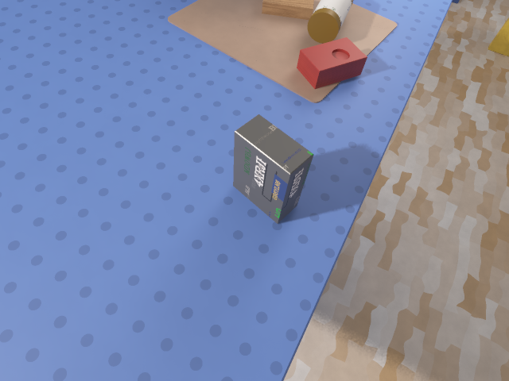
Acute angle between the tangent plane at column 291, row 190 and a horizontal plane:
90°
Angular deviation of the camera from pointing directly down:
33°
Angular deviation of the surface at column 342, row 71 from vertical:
0°
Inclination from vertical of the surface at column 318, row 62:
89°
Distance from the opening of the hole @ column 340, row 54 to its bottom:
0.5 cm
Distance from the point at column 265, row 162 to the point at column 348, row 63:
28.8 cm
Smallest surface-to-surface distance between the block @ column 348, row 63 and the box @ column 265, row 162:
19.0 cm
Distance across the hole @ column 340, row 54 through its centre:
2.9 cm
